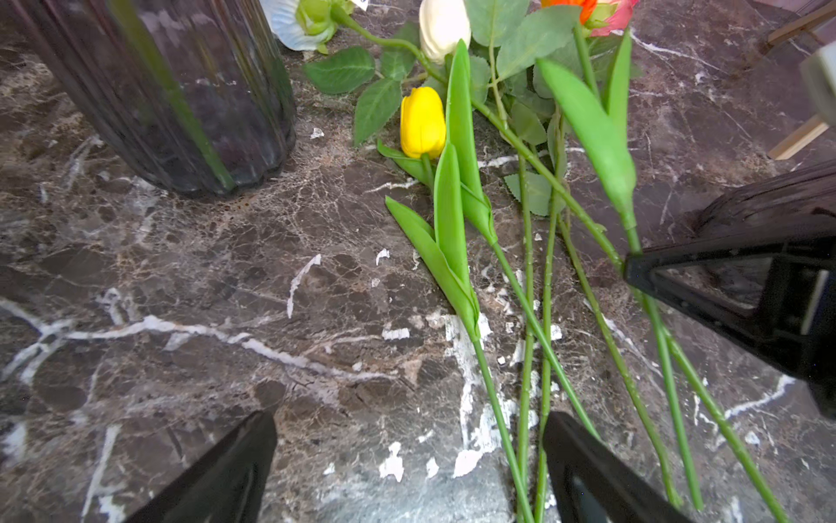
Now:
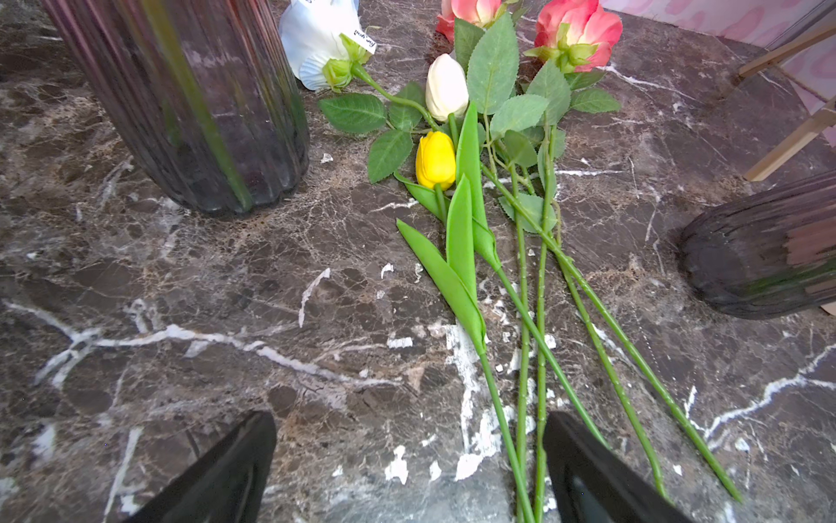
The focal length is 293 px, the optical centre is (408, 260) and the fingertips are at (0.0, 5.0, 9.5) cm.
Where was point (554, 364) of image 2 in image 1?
[555, 358]
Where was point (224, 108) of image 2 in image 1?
[193, 77]
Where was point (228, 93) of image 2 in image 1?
[197, 59]
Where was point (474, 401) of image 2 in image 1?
[474, 395]
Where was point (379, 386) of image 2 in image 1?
[373, 380]
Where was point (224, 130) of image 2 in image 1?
[195, 102]
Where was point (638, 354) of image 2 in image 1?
[648, 345]
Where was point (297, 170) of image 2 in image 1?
[283, 146]
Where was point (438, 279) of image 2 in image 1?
[429, 263]
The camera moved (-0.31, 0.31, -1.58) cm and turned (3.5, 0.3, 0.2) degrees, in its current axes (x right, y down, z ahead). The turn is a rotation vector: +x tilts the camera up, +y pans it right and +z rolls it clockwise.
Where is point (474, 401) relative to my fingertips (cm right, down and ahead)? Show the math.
Match in image 1: (474, 395)
Lens distortion: small
With the camera's turn undone = (474, 395) rotated by (-3.5, -0.3, -0.2) degrees = (475, 417)
Parallax in y = 417 − 401 = 16 px
Pixels from centre = 417 − 260 = 157 px
Depth = (focal length × move down − pixels from centre × move ahead) ÷ parallax = (293 × 0.31 − 157 × (-1.58)) ÷ 16 = (90.83 − (-248.06)) ÷ 16 = 338.89 ÷ 16 = 21.2 cm
Right of the camera ≈ 4.8 cm
Down from the camera ≈ 9.6 cm
Offset = (right, down, depth) − fingertips = (4.8, 9.6, 21.2) − (0.0, 5.0, 9.5) = (4.8, 4.6, 11.7) cm
Between the fingers? no
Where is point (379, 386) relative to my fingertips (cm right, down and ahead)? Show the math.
Match in image 1: (373, 380)
Lens distortion: small
With the camera's turn undone = (373, 380) rotated by (-3.5, -0.3, -0.2) degrees = (371, 402)
Parallax in y = 402 − 386 = 16 px
Pixels from centre = 402 − 260 = 142 px
Depth = (focal length × move down − pixels from centre × move ahead) ÷ parallax = (293 × 0.31 − 142 × (-1.58)) ÷ 16 = (90.83 − (-224.36)) ÷ 16 = 315.19 ÷ 16 = 19.7 cm
Right of the camera ≈ -2.0 cm
Down from the camera ≈ 7.9 cm
Offset = (right, down, depth) − fingertips = (-2.0, 7.9, 19.7) − (0.0, 5.0, 9.5) = (-2.0, 2.9, 10.2) cm
Between the fingers? no
